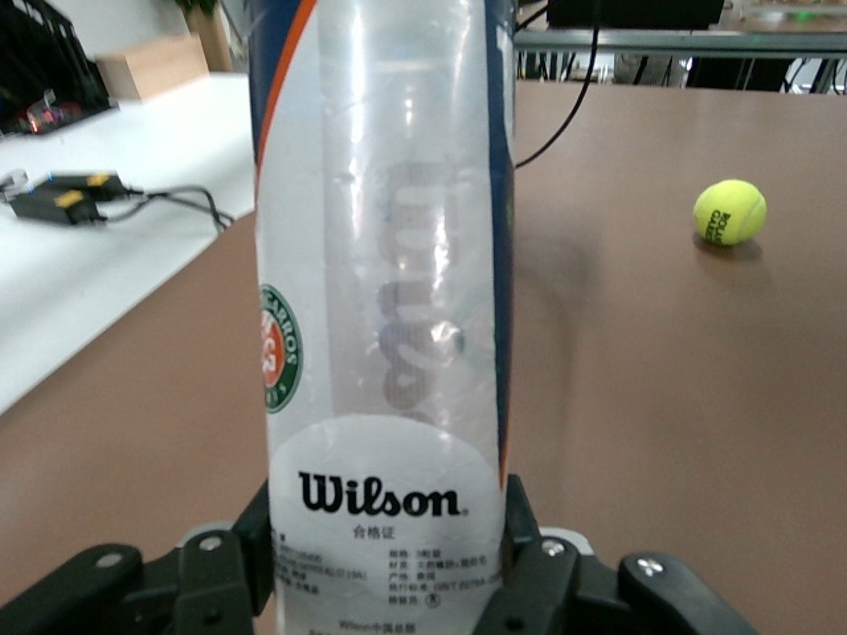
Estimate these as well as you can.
**Question:** In this image, how far are the gripper's fingertips from the can?
**Answer:** 9.7 cm

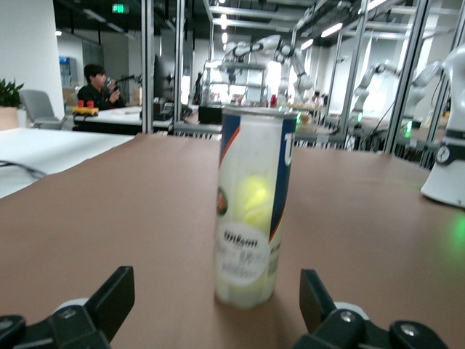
**Question:** In this image, how far are the gripper's fingertips from the ball?
**Answer:** 11.2 cm

